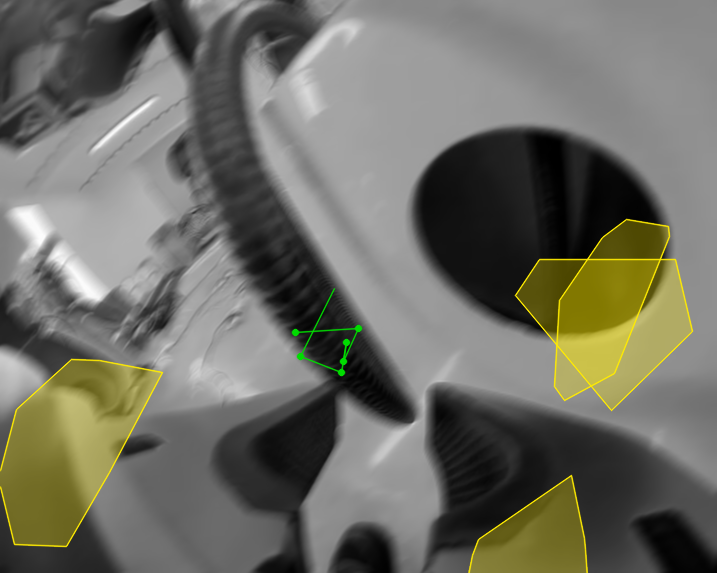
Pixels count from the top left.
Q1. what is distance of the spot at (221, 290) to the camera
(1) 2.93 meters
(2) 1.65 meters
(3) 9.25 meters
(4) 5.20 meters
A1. 2

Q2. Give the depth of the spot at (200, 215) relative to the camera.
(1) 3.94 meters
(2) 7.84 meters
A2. 1

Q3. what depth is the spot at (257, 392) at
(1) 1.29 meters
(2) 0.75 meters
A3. 2

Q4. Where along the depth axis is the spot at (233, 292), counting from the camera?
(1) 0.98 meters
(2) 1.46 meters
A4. 2

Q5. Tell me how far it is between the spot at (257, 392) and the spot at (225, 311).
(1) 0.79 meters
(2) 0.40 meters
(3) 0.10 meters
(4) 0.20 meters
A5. 1

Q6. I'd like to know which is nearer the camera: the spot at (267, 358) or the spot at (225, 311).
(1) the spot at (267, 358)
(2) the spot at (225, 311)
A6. 1

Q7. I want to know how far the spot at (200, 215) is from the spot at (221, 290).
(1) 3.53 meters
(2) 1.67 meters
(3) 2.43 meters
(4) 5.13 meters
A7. 1

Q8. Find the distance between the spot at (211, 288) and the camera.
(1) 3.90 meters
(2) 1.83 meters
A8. 2

